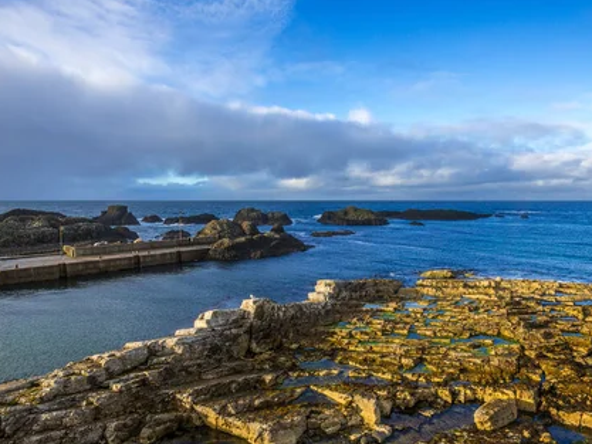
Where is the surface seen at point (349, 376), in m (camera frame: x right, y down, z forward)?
(2.93, 8.38, 21.47)

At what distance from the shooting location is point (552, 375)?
68.2ft

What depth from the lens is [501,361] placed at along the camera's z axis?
22.0m

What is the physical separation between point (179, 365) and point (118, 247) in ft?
152

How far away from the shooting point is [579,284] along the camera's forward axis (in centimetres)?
4204

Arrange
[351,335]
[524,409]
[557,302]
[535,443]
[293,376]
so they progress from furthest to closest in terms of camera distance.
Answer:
[557,302] → [351,335] → [293,376] → [524,409] → [535,443]

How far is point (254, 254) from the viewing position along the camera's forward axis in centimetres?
6785

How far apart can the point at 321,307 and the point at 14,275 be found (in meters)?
37.5

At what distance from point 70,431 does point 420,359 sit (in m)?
17.8

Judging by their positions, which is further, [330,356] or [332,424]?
[330,356]

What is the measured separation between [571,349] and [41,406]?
28.4 metres

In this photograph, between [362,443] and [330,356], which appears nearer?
[362,443]

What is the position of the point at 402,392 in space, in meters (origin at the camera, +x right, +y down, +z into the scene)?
(5.08, 8.14, 18.85)

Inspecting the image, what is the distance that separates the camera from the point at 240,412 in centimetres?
1740

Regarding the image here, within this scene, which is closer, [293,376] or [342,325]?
[293,376]

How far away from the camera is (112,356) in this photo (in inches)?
798

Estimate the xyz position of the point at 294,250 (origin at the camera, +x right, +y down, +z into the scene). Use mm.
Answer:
(-169, 5420, 74632)

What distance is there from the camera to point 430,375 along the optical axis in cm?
2106

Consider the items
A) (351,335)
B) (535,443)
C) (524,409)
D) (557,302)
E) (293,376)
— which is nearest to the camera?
(535,443)

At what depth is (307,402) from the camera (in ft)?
60.9

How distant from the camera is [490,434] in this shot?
15.5 m

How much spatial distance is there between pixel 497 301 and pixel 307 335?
18759mm

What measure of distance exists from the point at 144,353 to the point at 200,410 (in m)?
4.98
